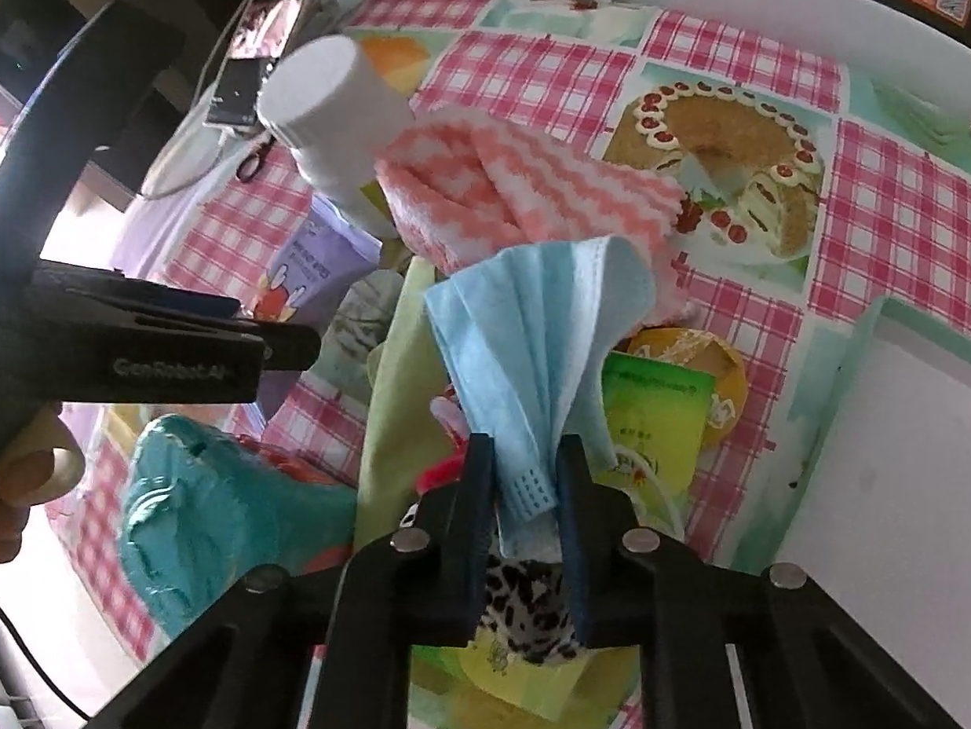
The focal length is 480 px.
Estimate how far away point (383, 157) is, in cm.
18.0
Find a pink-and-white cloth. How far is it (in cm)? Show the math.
Location: (472, 186)
Edges: (376, 173), (666, 242)
Size in the image = √((666 − 376)² + (242 − 173)²) = 298 px
Physical size ≈ 12.1 cm
Distance from the camera = focal length × physical size ÷ size in the image = 480 × 12.1 ÷ 298 = 19.5 cm
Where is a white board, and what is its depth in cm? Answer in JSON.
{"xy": [812, 16], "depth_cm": 23.3}
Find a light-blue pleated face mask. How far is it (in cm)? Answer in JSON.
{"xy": [529, 324], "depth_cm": 13.6}
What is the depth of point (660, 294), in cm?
19.0
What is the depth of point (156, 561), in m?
0.117
